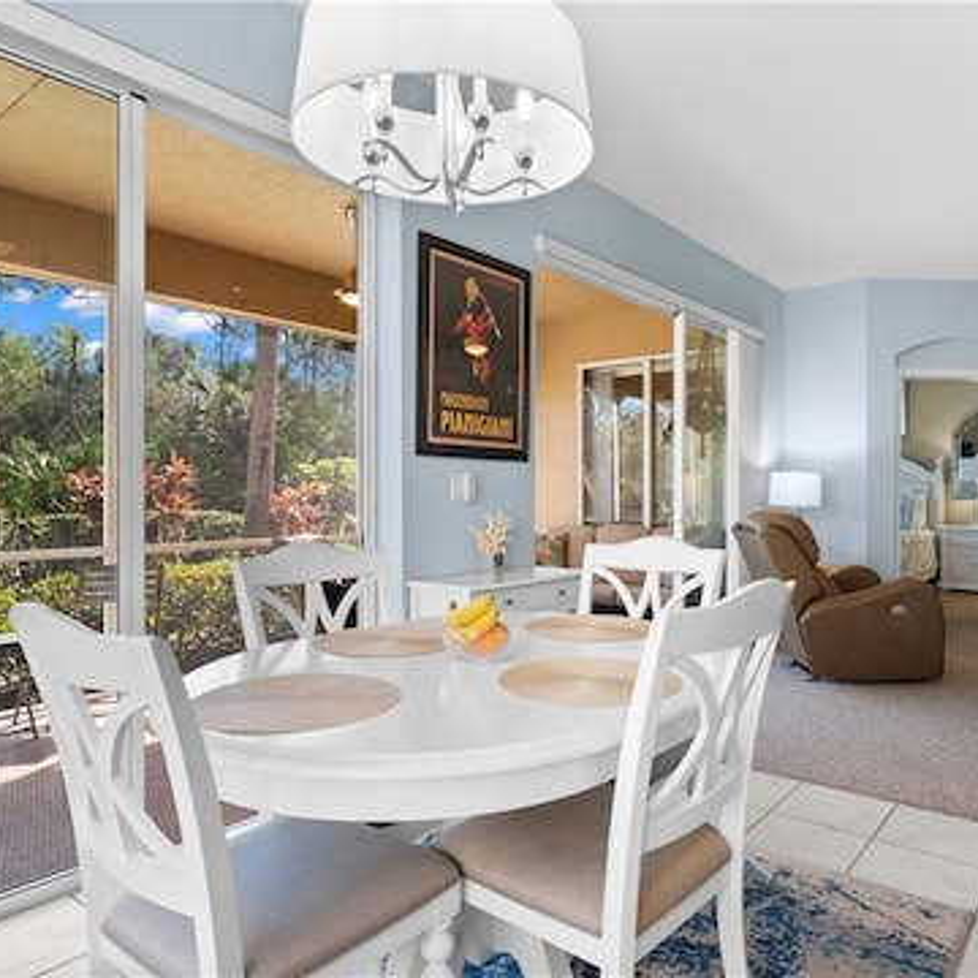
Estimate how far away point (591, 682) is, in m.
1.45
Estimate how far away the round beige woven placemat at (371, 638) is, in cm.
179.5
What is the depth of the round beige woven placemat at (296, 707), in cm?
131.0
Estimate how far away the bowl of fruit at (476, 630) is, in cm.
157.7
